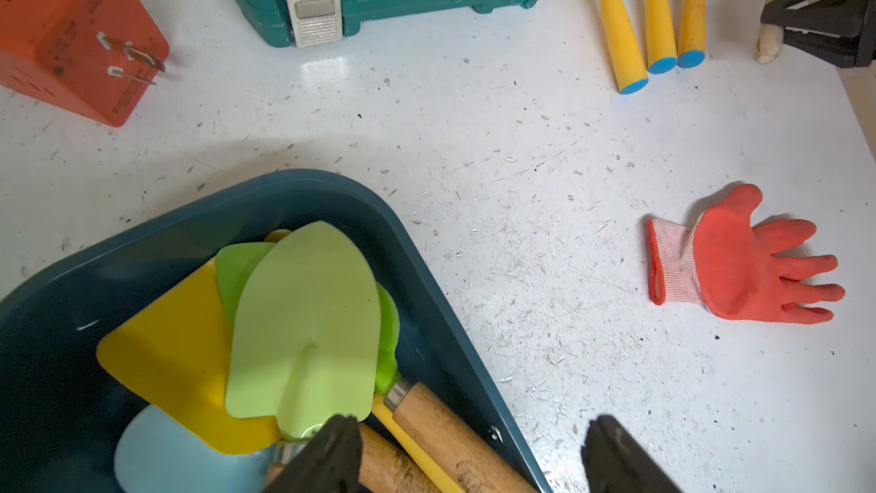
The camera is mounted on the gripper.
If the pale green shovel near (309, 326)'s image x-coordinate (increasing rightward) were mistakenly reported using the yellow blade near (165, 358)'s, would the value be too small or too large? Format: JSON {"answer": "too small"}
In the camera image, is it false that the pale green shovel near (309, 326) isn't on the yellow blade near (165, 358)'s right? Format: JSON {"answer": "yes"}
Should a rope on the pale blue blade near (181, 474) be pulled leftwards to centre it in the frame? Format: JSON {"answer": "no"}
